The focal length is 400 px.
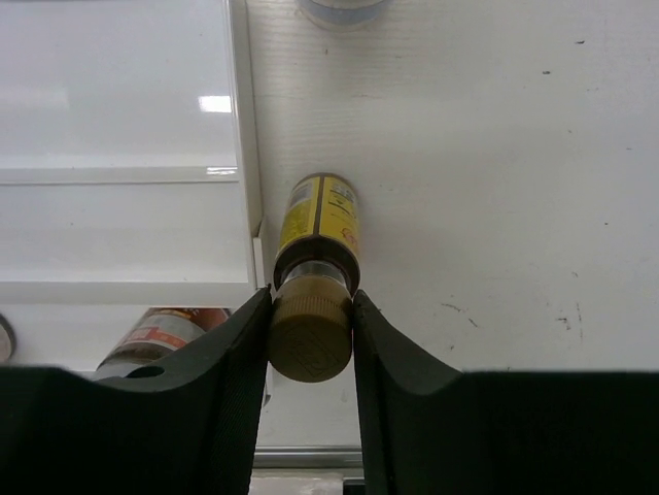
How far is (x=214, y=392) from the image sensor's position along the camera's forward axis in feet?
0.231

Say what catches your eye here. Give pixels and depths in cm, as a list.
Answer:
- slim yellow bottle [320,221]: 18.4 cm
- white tray [125,103]: 23.5 cm

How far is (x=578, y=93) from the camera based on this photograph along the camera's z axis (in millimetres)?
234

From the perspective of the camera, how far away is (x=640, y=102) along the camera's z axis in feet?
0.772

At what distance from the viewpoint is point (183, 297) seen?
27.3 cm

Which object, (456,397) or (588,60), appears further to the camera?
(588,60)

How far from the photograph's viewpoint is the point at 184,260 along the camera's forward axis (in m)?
0.274

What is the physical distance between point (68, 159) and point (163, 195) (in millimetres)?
61

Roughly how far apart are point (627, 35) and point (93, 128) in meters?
0.312

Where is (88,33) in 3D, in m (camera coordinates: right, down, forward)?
(-0.134, -0.121, 0.220)

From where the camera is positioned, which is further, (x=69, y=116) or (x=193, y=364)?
(x=69, y=116)

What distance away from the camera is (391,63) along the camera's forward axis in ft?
0.751

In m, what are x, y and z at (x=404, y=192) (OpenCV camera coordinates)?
(0.048, -0.039, 0.260)

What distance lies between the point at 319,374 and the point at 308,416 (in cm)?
23.3

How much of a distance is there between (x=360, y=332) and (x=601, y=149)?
229 millimetres

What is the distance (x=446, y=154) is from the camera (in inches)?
9.82

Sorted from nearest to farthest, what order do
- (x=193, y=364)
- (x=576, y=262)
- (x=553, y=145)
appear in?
(x=193, y=364) → (x=553, y=145) → (x=576, y=262)

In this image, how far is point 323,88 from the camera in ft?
0.770
